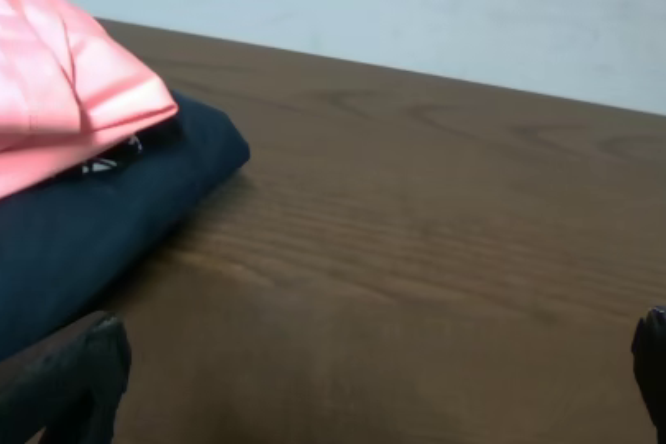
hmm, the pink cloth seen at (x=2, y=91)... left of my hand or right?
Left!
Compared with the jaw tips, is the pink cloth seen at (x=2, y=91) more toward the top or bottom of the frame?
Top
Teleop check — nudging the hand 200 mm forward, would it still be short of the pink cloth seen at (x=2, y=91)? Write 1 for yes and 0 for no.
0
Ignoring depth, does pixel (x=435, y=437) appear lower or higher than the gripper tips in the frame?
Lower
